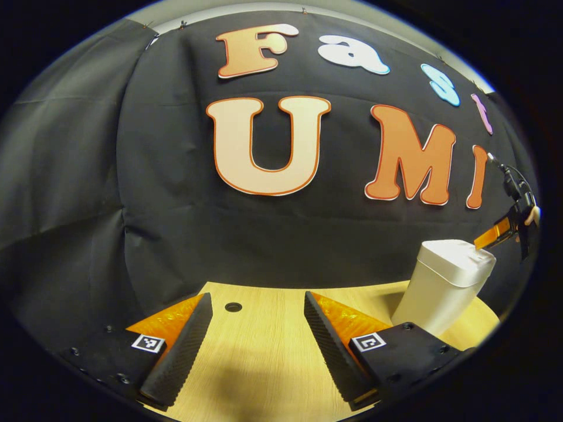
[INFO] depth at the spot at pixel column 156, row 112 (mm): 399
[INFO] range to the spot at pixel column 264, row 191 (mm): 528
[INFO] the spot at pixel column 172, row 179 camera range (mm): 489
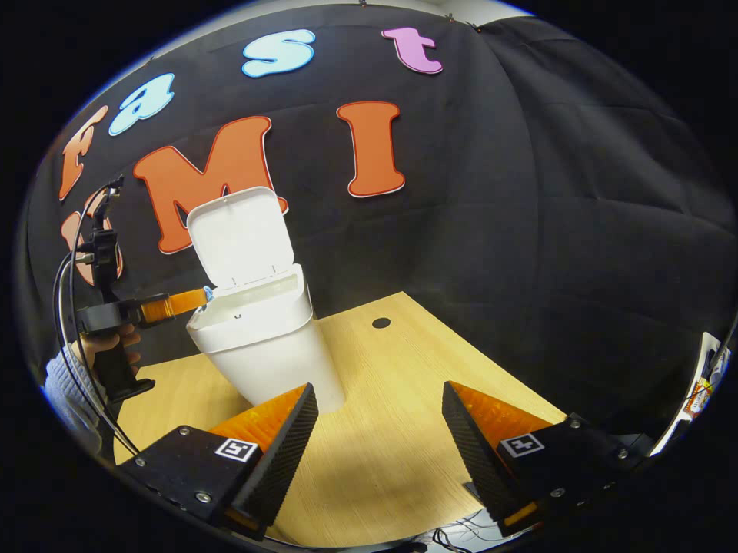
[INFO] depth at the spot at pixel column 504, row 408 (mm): 95
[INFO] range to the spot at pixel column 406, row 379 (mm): 476
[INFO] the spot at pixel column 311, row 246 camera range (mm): 641
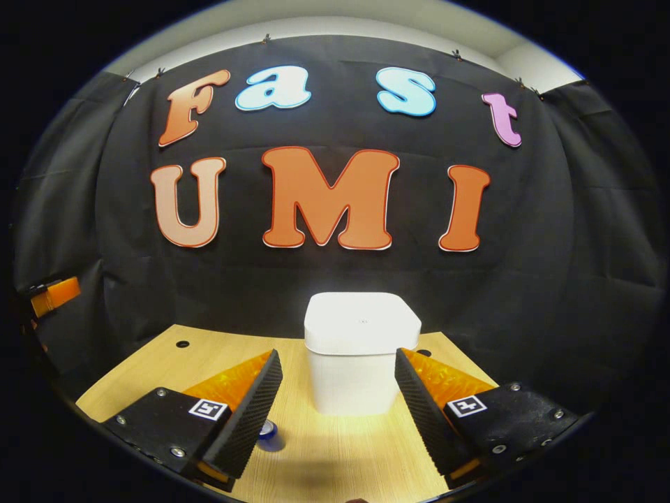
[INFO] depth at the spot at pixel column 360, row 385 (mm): 340
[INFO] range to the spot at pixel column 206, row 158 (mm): 524
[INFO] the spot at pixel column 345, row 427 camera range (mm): 342
